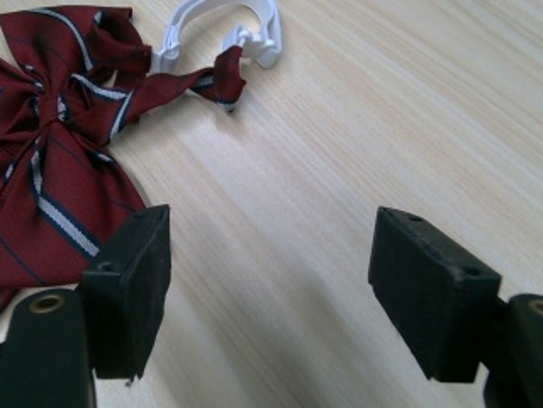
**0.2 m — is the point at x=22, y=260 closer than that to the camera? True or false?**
true

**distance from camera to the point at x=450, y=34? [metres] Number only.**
0.182

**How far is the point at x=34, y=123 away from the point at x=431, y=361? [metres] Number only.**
0.152

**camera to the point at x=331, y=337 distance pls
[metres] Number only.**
0.125

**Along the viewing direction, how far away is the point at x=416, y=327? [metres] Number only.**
0.080

